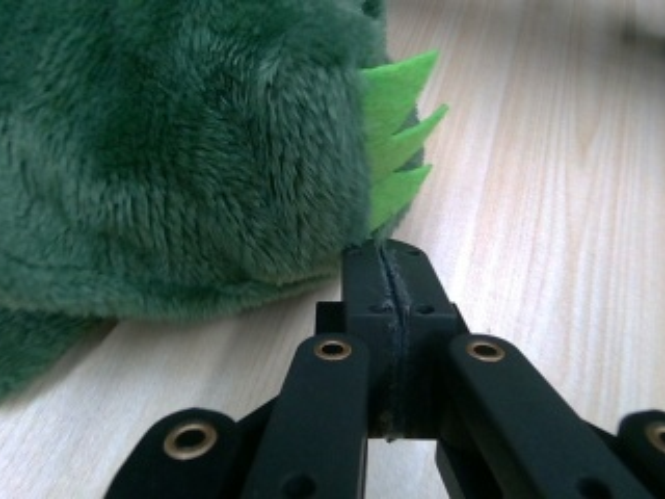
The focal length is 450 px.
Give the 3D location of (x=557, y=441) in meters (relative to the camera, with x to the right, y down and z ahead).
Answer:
(0.026, 0.023, 0.052)

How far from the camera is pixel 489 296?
0.153 m

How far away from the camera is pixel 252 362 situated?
131 mm

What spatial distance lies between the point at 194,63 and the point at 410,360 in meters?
0.076

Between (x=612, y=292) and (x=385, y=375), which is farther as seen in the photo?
(x=612, y=292)

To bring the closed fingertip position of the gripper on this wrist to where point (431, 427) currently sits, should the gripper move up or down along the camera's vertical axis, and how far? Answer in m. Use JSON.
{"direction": "down", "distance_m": 0.024}

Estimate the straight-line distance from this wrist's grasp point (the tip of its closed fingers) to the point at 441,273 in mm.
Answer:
48

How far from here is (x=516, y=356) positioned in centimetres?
6.8

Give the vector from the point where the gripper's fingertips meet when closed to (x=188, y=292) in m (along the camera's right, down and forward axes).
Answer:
(-0.050, 0.004, 0.008)

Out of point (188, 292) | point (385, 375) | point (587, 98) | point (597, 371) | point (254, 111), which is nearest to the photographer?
point (385, 375)

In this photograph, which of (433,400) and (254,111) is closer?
(433,400)

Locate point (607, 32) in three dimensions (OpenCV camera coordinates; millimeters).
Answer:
(144, -114, 232)

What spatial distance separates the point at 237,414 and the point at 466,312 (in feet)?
0.257

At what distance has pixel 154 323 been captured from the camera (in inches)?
5.17

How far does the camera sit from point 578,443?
0.052 meters

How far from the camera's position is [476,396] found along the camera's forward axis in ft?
0.199

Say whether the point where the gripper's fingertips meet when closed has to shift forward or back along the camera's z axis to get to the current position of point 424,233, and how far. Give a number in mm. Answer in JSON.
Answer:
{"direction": "forward", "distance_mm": 46}

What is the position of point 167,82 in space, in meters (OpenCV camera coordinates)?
(-0.036, -0.036, 0.099)

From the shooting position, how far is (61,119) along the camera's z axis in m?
0.101

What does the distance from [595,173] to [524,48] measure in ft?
0.240

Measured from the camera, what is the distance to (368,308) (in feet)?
0.254

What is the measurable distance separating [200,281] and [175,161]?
0.109ft

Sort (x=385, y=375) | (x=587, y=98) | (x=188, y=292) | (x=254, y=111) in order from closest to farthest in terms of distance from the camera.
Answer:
1. (x=385, y=375)
2. (x=254, y=111)
3. (x=188, y=292)
4. (x=587, y=98)

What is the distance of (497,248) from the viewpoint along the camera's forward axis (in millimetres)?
162

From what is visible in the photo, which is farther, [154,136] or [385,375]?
[154,136]

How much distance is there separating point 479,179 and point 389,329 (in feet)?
0.383
